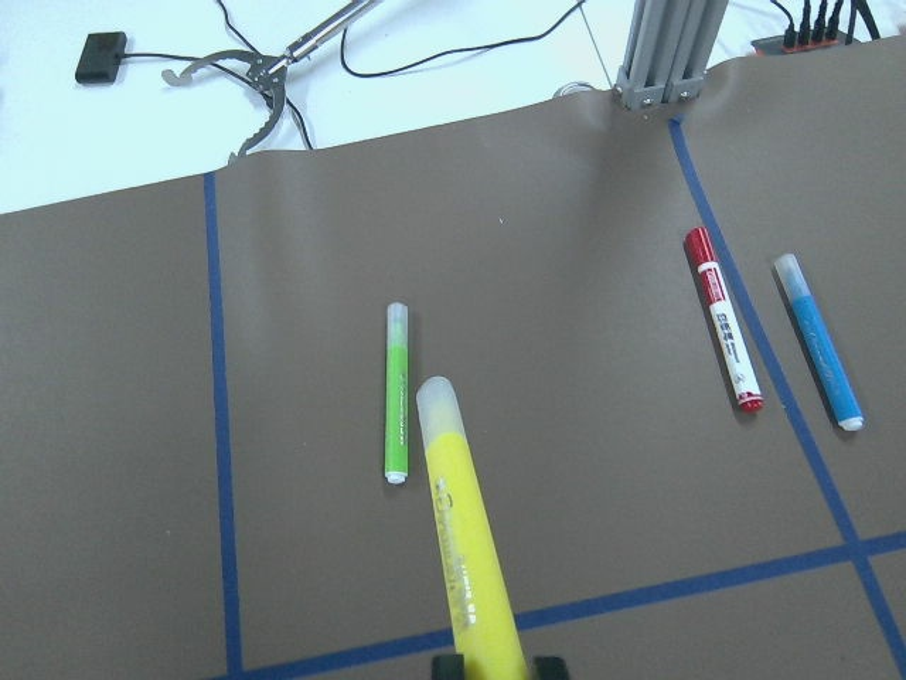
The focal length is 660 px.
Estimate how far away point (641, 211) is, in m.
0.530
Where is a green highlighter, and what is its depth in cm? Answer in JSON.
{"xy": [398, 312], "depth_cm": 50.3}
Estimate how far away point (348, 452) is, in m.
0.469
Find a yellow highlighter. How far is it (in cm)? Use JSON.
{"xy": [486, 638], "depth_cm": 16.3}
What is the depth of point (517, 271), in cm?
51.8
